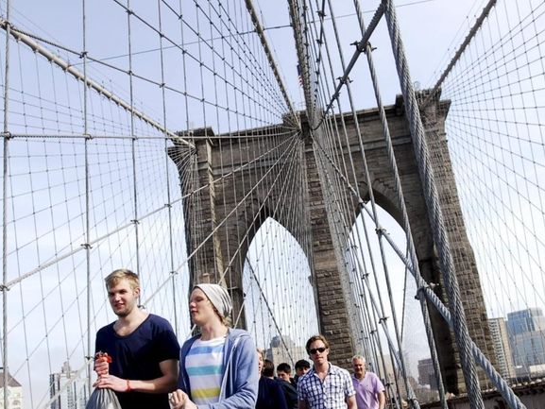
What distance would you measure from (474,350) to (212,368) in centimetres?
93

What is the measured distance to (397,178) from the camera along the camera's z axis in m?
2.23

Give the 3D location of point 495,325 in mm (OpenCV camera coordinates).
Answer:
(5482, 2973, 15847)

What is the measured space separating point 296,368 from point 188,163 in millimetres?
4734

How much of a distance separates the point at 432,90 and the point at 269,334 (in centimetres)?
755

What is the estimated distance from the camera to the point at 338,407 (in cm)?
294

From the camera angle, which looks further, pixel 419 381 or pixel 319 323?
pixel 419 381

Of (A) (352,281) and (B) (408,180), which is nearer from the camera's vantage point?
(A) (352,281)

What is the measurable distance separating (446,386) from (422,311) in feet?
40.6

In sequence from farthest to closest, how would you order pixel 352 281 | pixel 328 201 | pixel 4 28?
pixel 328 201
pixel 352 281
pixel 4 28

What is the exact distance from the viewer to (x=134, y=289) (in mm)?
1700

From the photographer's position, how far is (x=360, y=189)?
49.1 feet

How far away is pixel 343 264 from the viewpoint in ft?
32.7

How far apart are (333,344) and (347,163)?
14.7ft

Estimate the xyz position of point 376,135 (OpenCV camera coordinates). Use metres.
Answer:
(2.45, -1.62, 15.19)

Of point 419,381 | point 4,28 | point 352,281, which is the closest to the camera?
point 4,28

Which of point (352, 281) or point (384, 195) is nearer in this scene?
point (352, 281)

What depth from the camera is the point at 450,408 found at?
11067 mm

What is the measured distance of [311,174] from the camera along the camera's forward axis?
14.8 m

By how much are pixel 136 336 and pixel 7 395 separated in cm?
130

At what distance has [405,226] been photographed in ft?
7.43

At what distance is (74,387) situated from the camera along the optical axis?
3453 millimetres

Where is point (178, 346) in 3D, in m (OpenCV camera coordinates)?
(-0.25, 0.37, 1.70)
